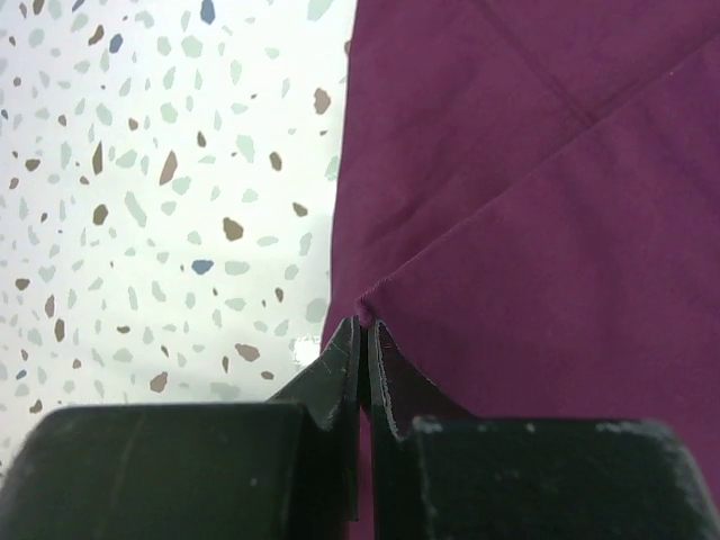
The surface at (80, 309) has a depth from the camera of 37.3 centimeters.
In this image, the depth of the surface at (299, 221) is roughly 29.7 centimeters.
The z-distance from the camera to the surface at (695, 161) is 20.0 centimeters.
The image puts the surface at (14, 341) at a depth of 40.4 centimeters.
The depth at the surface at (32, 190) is 38.5 centimeters.
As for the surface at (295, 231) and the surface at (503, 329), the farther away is the surface at (295, 231).
